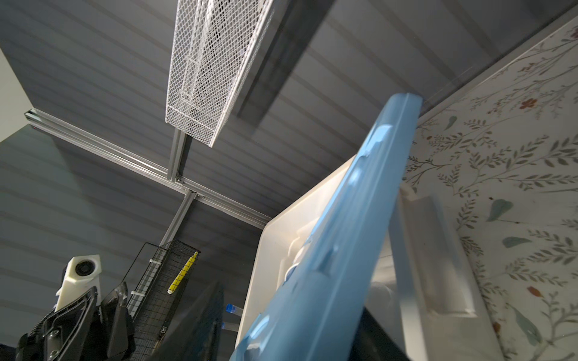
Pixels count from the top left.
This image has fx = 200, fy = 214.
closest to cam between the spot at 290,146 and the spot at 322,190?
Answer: the spot at 322,190
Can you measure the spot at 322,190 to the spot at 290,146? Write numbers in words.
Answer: twenty-nine centimetres
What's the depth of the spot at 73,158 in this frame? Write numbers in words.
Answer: sixty-nine centimetres
